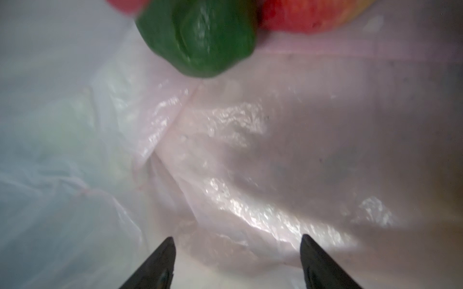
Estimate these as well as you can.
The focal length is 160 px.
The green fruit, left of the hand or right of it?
Left.

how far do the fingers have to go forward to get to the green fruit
43 mm.

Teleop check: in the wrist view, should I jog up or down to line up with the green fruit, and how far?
101 mm up.

